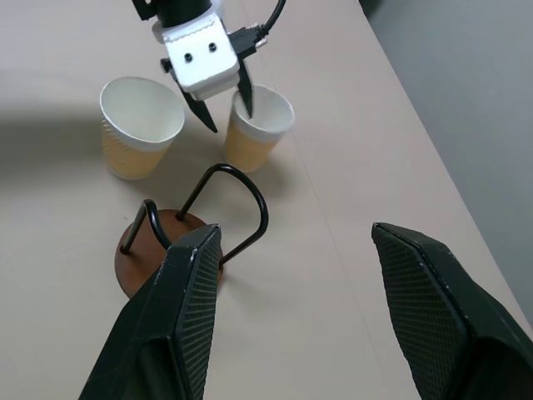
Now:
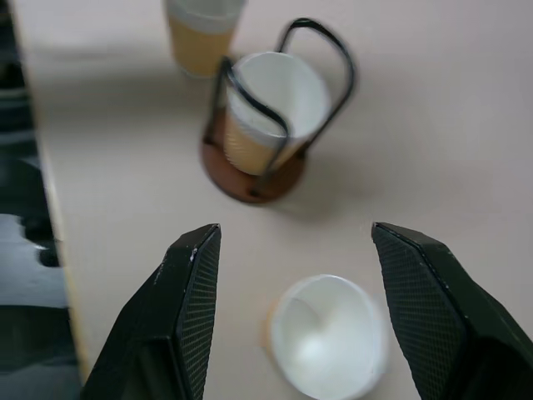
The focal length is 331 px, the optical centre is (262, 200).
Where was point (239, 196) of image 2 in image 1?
hidden
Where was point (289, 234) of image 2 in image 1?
hidden
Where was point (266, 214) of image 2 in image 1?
hidden
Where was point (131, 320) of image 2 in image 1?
on the gripper
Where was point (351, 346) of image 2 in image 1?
out of view
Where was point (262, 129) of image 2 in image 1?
hidden
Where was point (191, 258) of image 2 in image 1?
on the gripper
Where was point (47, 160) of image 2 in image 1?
out of view
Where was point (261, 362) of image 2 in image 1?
out of view
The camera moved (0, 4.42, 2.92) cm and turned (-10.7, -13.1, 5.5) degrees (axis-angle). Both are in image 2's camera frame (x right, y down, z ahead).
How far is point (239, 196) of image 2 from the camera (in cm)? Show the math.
Same point in image 1: hidden, so can't triangulate
Depth: about 29.3 cm
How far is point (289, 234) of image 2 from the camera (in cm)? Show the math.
Same point in image 1: hidden, so can't triangulate
Depth: about 29.8 cm
